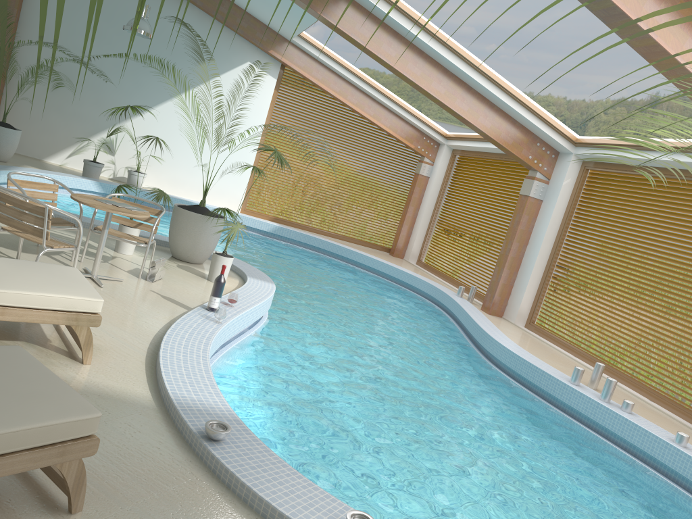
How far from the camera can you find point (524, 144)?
10.2 metres

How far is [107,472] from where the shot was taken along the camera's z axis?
272cm

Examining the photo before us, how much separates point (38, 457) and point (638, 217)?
886 cm

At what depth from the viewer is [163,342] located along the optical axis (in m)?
4.29

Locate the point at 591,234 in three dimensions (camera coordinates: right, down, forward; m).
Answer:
(4.04, -0.41, 9.85)

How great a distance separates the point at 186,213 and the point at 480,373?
4.14 m

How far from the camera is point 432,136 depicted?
48.4 feet

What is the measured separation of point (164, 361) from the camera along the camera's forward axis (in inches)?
156

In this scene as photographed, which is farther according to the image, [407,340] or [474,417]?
[407,340]

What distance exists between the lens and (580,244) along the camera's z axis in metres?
10.0

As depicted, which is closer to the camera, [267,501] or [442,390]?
[267,501]

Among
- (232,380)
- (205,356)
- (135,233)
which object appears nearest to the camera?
(205,356)

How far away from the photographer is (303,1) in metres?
8.72

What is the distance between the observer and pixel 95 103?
42.9ft

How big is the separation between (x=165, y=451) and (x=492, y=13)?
19.6 meters

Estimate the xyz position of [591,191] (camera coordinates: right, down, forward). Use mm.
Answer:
(4143, -1146, 10108)

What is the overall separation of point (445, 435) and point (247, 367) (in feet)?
5.93

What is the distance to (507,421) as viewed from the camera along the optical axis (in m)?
5.98

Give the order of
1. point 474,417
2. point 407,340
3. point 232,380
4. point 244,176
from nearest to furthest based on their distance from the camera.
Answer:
point 232,380 → point 474,417 → point 407,340 → point 244,176

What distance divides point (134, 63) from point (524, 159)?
8.58 meters

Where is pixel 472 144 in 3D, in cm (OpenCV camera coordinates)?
(284, -257, 1343)

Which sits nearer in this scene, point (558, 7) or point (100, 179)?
point (100, 179)

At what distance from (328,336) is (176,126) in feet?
27.8
